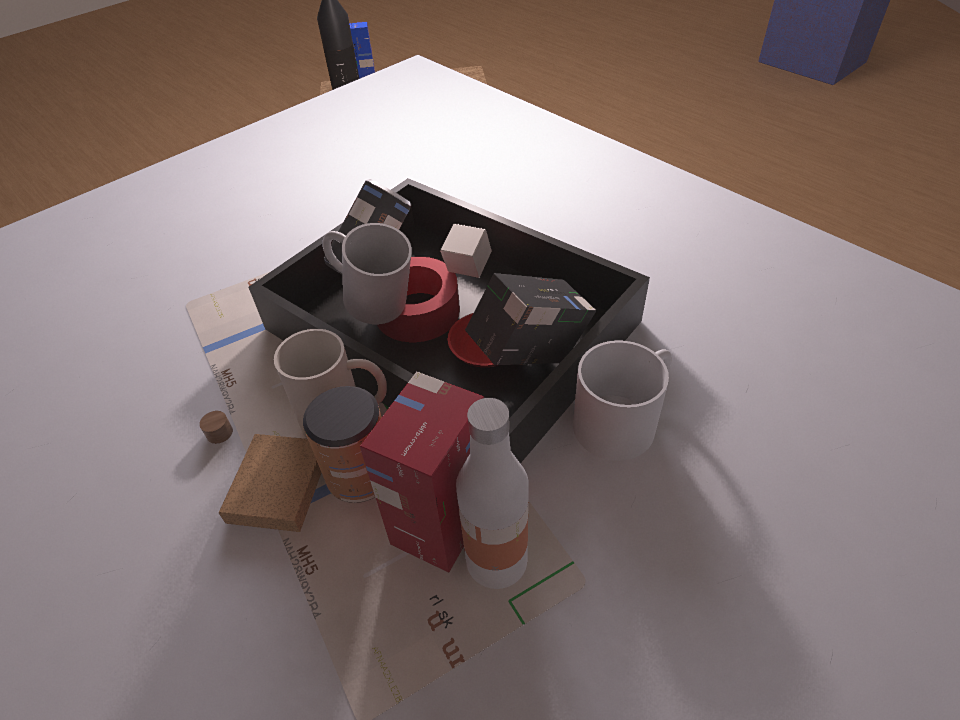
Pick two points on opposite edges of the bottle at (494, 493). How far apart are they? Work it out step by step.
Real span ~ 5.7 cm
Endpoints: (457, 493), (528, 493)
Span in pixels = 528 - 457 = 71 px
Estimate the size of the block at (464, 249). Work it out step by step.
Real span ~ 6.1 cm
Endpoints: (443, 245), (489, 255)
Span in pixels = sqrt((489 - 443)**2 + (255 - 245)**2) = 47 px
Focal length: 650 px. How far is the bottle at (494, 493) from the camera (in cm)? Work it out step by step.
Distance from the camera = focal length * real span / span in pixels = 650 * 5.7 / 71 = 52.2 cm
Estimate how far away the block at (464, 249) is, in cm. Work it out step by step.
Distance from the camera = focal length * real span / span in pixels = 650 * 6.1 / 47 = 84.4 cm
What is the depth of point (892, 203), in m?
2.384
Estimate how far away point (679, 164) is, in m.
2.624
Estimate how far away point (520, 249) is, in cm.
89.9
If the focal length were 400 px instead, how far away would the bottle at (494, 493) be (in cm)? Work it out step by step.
Distance from the camera = focal length * real span / span in pixels = 400 * 5.7 / 71 = 32.1 cm
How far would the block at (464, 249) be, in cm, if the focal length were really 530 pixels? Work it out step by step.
Distance from the camera = focal length * real span / span in pixels = 530 * 6.1 / 47 = 68.8 cm
